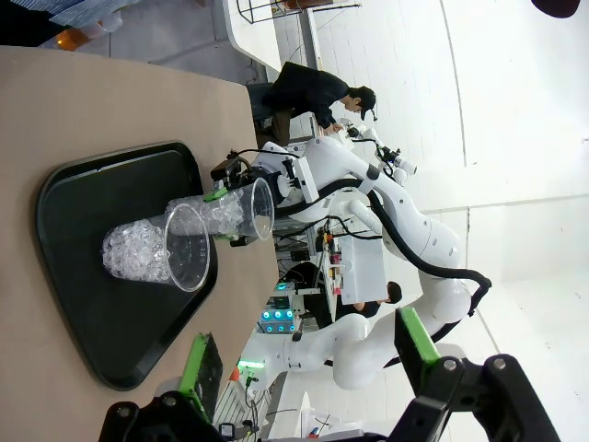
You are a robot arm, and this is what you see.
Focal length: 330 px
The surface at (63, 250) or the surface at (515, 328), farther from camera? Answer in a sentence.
In terms of distance to the camera, between the surface at (63, 250) and the surface at (515, 328) the larger belongs to the surface at (515, 328).

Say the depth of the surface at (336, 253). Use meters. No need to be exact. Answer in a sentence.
In this image, the depth of the surface at (336, 253) is roughly 2.9 m.

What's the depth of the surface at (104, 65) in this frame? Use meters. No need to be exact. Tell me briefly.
The scene depth at the surface at (104, 65) is 0.3 m.

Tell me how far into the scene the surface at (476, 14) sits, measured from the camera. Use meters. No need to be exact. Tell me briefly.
The surface at (476, 14) sits 3.0 m from the camera.

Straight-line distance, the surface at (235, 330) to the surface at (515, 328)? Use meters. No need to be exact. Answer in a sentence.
From the surface at (235, 330) to the surface at (515, 328) it is 3.7 m.

